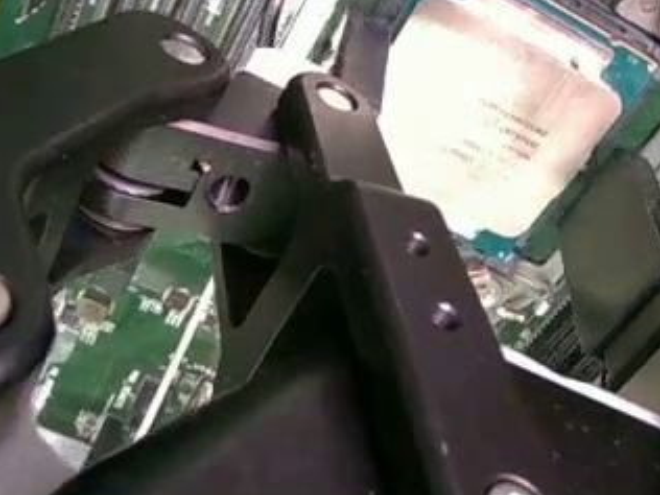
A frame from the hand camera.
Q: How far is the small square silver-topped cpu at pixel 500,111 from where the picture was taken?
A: It's about 14.9 centimetres away.
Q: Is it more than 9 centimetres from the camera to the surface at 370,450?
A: No
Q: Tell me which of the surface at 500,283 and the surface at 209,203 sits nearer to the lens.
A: It looks like the surface at 209,203 is nearer.
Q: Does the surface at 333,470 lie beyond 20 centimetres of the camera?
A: No
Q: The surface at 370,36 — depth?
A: Depth: 13.6 centimetres.
